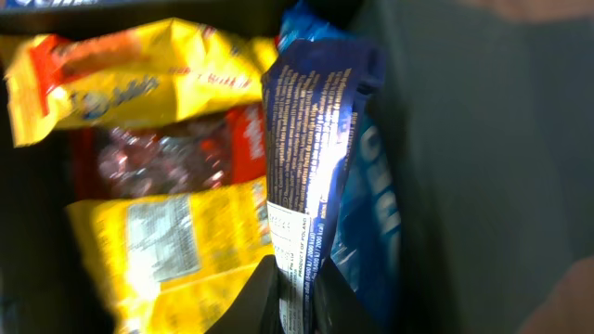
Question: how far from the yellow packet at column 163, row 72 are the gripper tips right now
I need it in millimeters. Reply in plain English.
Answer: The separation between the fingertips and the yellow packet at column 163, row 72 measures 108 mm.

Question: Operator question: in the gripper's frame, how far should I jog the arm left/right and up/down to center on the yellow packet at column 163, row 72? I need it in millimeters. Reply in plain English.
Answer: To center the yellow packet at column 163, row 72 on the tool axis, the gripper moves 61 mm to the left and 53 mm up.

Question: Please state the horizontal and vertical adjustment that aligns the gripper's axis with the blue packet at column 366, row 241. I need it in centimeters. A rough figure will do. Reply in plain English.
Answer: To line the gripper up with the blue packet at column 366, row 241 in its own frame, it should move 4 cm to the right and 3 cm down.

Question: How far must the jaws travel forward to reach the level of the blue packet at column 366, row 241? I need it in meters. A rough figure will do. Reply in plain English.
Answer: Projected onto the approach axis, the distance from the fingertips to the blue packet at column 366, row 241 comes to 0.05 m.

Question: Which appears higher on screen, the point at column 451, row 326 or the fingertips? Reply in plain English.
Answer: In the camera image, the fingertips appear higher than the point at column 451, row 326.

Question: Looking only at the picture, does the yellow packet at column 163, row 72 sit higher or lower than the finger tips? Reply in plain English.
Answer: In the picture, the yellow packet at column 163, row 72 appears higher than the finger tips.

